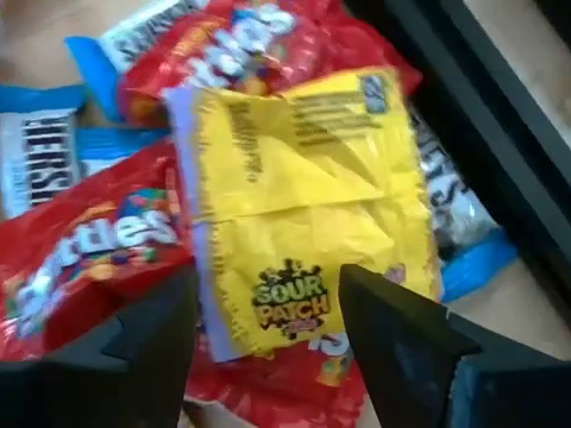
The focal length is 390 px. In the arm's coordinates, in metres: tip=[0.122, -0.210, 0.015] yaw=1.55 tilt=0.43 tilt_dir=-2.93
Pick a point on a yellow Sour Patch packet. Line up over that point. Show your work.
Yellow Sour Patch packet: at (303, 214)
Spot straight below the gripper: (276, 278)
Offset right in the picture: about 0.009 m
Offset up in the picture: about 0.019 m
Picture right, in the arm's axes = (cos(yaw), sin(yaw)) = (cos(1.55), sin(1.55)) = (0.021, 1.000)
Picture up, in the arm's axes = (-sin(yaw), cos(yaw)) = (-1.000, 0.021)
Move = offset right * picture right + offset up * picture up = 0.009 * (0.021, 1.000) + 0.019 * (-1.000, 0.021) = (-0.019, 0.009) m
Goal = tip + move = (0.122, -0.210) + (-0.019, 0.009) = (0.103, -0.201) m
Distance to move = sqrt((-0.019)^2 + 0.009^2) = 0.021 m
Lined up already (within 0.02 m)? 0.021 >= 0.02, so no
